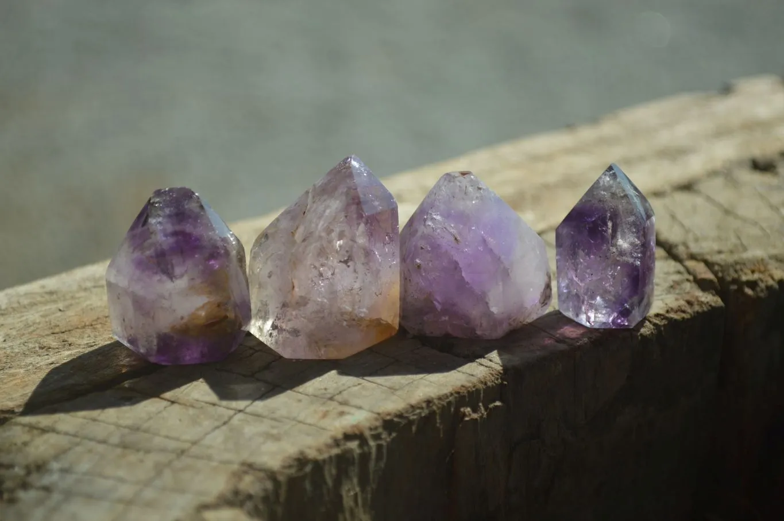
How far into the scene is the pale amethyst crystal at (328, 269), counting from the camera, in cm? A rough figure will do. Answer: That's 27 cm.
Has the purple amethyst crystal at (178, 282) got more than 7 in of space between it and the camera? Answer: Yes
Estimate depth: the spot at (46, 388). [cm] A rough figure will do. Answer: It's 27 cm away.
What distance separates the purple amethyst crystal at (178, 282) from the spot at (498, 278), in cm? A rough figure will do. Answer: Roughly 7 cm in a straight line.
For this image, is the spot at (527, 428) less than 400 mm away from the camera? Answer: Yes
